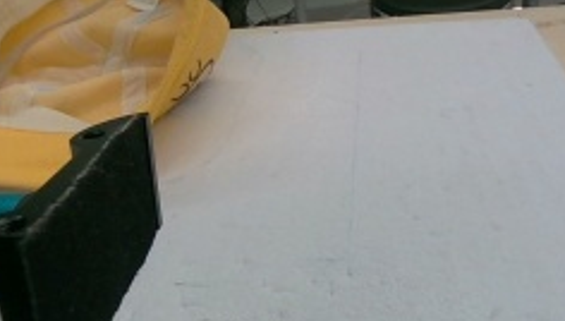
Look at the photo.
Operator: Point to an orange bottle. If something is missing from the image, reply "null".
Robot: null
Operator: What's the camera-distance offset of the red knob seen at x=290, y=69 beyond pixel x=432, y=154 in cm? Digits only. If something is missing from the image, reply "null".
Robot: null
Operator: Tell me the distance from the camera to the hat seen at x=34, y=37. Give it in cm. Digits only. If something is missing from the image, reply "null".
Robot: 35.7
